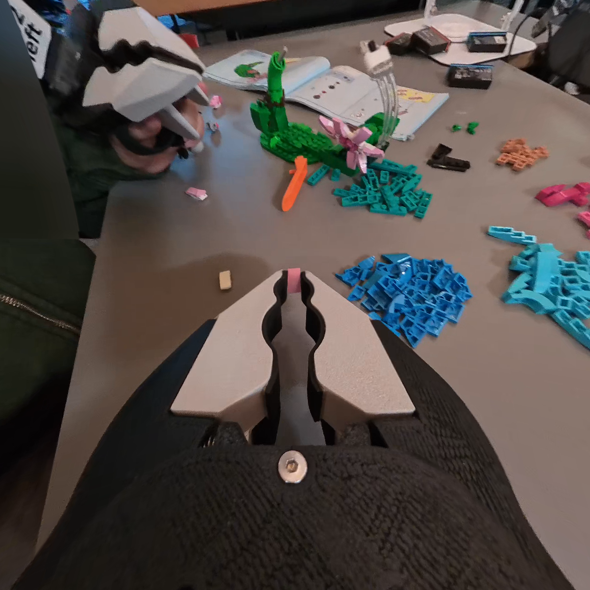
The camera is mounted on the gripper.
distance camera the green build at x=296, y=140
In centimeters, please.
28.4cm from the camera.
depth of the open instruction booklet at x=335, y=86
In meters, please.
I'd say 0.356m.
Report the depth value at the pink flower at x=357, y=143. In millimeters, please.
Looks like 199mm.
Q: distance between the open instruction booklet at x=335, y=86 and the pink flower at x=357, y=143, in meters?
approx 0.237m
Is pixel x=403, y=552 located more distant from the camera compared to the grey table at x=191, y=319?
No.
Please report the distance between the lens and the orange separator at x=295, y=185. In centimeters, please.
About 23.8cm.
